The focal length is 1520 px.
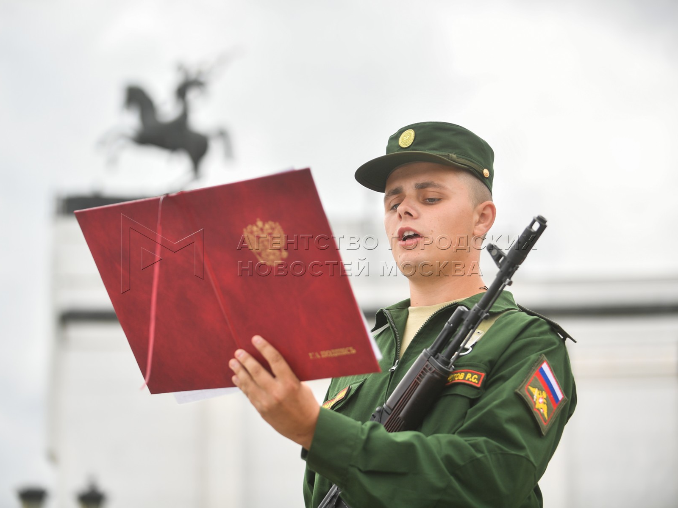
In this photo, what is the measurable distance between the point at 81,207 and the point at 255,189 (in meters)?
21.7

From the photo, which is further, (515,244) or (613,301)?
(613,301)

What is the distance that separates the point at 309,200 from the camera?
3.43 meters

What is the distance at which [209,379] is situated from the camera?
4.08m

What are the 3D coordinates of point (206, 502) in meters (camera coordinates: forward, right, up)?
(22.36, -1.95, -3.67)

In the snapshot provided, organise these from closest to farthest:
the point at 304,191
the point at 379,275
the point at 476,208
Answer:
the point at 304,191 → the point at 476,208 → the point at 379,275

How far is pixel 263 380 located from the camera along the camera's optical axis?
12.1ft

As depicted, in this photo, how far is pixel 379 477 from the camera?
365 centimetres

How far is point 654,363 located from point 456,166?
63.8 ft

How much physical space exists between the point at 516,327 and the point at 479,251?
40.6 inches

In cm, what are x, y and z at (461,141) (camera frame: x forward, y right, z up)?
(509, 41, 38)

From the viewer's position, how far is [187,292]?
3.95m

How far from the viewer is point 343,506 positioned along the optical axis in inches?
169

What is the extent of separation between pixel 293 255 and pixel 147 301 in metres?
0.75

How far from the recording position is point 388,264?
2194 centimetres

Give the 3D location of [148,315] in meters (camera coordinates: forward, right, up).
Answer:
(4.22, -0.53, -0.17)

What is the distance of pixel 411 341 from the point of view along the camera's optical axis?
487 centimetres

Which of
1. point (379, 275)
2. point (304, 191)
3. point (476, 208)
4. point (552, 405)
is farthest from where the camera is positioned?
point (379, 275)

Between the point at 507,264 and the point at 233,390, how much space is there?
2.86ft

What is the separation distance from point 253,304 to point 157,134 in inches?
900

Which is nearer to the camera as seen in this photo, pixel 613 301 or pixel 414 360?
pixel 414 360

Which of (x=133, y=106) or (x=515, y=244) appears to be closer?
(x=515, y=244)

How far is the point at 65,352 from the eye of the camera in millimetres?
23661
